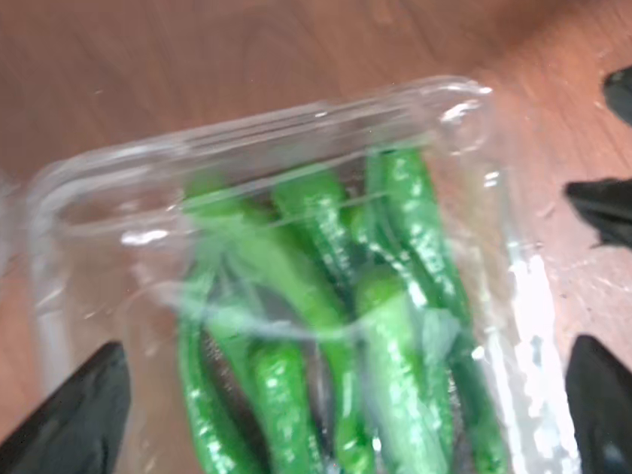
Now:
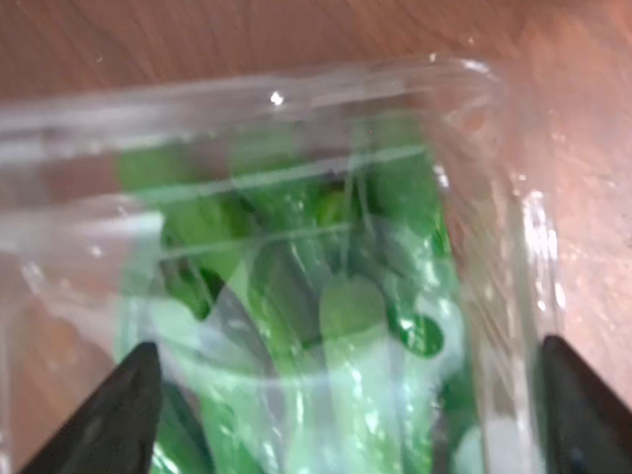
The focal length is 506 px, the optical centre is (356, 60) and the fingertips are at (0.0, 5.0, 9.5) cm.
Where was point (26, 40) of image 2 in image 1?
[23, 71]
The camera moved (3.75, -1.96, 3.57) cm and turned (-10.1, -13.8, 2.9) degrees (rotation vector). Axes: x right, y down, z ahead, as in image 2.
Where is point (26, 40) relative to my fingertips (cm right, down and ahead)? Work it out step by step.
Match in image 1: (23, 71)
Lens distortion: small
Corrected for the turn = (23, 71) rotated by (10.1, 13.8, -2.9) degrees = (173, -3)
Shift in x = 173 − 26 = 147 px
Pixels from centre = 173 − 356 = -183 px
Depth = (focal length × move right − pixels from centre × move ahead) ÷ shift = (506 × 3.75 − (-183) × 3.57) ÷ 147 = (1897.5 − (-653.31)) ÷ 147 = 2550.81 ÷ 147 = 17.4 cm
Right of the camera = (x − centre x) × depth ÷ focal length = (26 − 356) × 17.4 ÷ 506 = -11.3 cm
Down from the camera = (y − centre y) × depth ÷ focal length = (40 − 60) × 17.4 ÷ 506 = -0.7 cm
From the fingertips = (right, down, depth) − fingertips = (-11.3, -0.7, 17.4) − (0.0, 5.0, 9.5) = (-11.3, -5.7, 7.9) cm
Is that point where the fingertips would close? no
